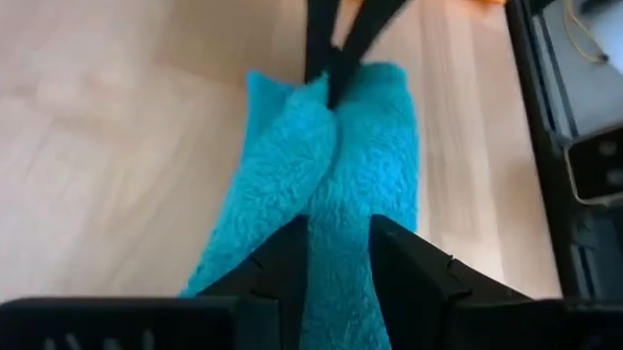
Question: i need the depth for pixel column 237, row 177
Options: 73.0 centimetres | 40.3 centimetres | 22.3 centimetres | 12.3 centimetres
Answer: 12.3 centimetres

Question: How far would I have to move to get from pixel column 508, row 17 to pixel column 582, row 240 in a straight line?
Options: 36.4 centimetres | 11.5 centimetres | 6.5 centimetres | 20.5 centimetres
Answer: 20.5 centimetres

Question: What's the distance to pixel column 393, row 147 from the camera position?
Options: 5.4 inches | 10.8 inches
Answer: 5.4 inches

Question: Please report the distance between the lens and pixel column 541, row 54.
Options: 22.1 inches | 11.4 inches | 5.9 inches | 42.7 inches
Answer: 11.4 inches

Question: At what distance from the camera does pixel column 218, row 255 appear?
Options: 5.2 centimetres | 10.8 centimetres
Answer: 10.8 centimetres

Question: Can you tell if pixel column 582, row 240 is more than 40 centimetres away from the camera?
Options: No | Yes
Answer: No

